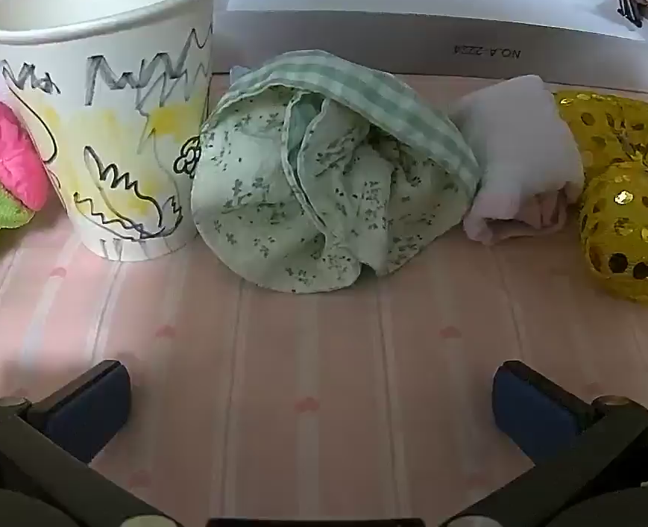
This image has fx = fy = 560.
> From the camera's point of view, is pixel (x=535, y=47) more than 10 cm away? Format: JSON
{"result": true}
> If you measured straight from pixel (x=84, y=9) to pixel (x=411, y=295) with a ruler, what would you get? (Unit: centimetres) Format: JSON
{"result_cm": 14.9}
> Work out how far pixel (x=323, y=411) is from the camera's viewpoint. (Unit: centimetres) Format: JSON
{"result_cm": 15.0}
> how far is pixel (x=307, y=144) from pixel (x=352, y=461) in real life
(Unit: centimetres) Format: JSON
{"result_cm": 8.6}
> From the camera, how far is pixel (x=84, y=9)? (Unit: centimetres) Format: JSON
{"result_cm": 16.7}
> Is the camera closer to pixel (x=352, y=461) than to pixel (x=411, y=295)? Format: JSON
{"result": true}
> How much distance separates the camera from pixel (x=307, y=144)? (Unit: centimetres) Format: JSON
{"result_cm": 15.0}
